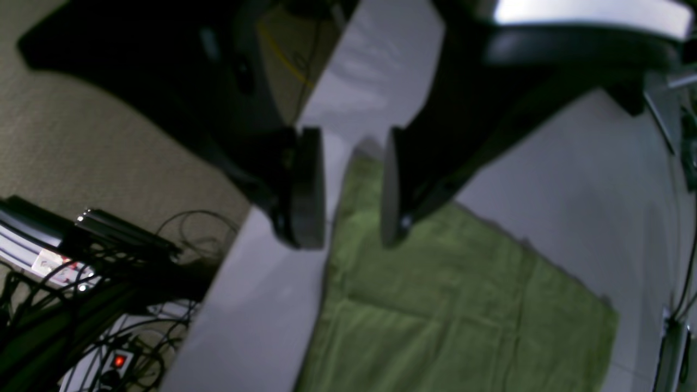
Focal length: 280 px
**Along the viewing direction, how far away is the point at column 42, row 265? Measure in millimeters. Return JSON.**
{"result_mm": 646}

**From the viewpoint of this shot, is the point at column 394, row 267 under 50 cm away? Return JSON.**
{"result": true}

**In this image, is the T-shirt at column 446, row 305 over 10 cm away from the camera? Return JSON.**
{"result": true}

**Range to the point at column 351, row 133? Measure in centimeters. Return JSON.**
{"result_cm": 24.3}

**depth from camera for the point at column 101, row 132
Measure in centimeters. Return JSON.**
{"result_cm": 75.9}

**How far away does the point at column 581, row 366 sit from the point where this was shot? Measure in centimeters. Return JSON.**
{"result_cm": 33.1}

